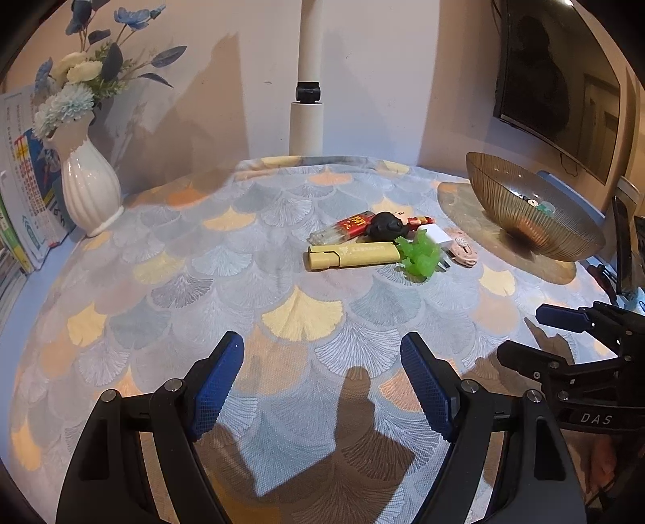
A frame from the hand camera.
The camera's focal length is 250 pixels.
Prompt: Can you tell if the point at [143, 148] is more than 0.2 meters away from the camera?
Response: yep

